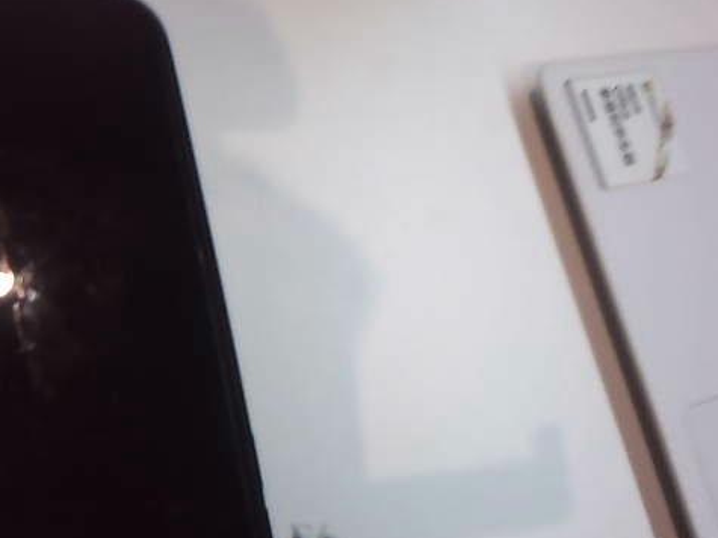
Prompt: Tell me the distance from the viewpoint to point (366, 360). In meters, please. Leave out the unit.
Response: 0.149

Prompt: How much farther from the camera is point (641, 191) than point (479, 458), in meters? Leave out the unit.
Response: 0.026

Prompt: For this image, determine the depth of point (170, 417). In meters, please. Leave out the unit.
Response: 0.125

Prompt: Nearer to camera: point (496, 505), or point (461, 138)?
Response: point (496, 505)

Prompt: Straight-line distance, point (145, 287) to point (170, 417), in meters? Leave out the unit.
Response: 0.025

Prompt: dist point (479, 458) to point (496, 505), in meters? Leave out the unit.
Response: 0.010

